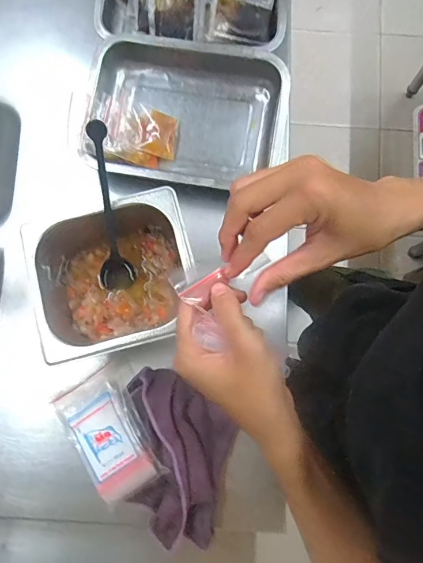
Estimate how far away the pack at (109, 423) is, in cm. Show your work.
Endpoints: (88, 377), (142, 486)
True span ≈ 14.5 cm
Span in pixels = sqrt((142 - 88)^2 + (486 - 377)^2) = 122 px
Focal length ≈ 410 px
Depth = focal length * true span / span in pixels = 410 * 14.5 / 122 = 48.7 cm
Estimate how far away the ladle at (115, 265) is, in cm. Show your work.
Endpoints: (104, 123), (117, 290)
True span ≈ 18.5 cm
Span in pixels = sqrt((117 - 104)^2 + (290 - 123)^2) = 168 px
Depth = focal length * true span / span in pixels = 410 * 18.5 / 168 = 45.1 cm
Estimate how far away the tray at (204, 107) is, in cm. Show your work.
Endpoints: (88, 98), (277, 129)
True span ≈ 25.7 cm
Span in pixels = sqrt((277 - 88)^2 + (129 - 98)^2) = 192 px
Depth = focal length * true span / span in pixels = 410 * 25.7 / 192 = 54.9 cm
